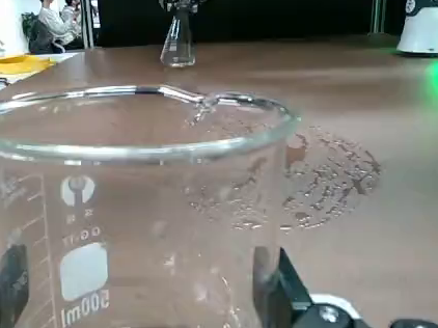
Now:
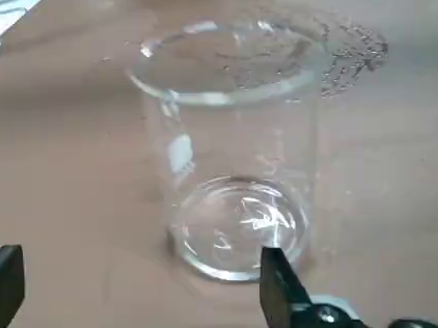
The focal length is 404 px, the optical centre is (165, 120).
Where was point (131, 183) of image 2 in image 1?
out of view
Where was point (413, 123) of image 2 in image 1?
[433, 274]
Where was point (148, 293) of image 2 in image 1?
out of view
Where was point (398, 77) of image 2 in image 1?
[398, 205]
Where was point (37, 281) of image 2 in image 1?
out of view
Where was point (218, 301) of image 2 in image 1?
out of view
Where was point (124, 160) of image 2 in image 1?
hidden
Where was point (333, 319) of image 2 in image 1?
on the gripper
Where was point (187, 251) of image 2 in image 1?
out of view
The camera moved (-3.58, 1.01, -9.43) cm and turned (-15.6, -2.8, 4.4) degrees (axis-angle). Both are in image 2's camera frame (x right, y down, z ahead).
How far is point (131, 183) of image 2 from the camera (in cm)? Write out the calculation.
Same point in image 1: out of view, so can't triangulate
Depth ≈ 30.8 cm
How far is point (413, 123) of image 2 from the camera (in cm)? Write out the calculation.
Same point in image 1: (433, 274)
Lens distortion: small
Without the rotation = (433, 274) rotated by (15.6, 2.8, -4.4) degrees = (453, 140)
Disparity in x = 453 − 413 = 40 px
Pixels from centre = 453 − 165 = 288 px
Depth = (focal length × move right − pixels from centre × move ahead) / disparity = (404 × (-3.58) − 288 × (-9.43)) / 40 = (-1446.32 − (-2715.84)) / 40 = 1269.52 / 40 = 31.7 cm
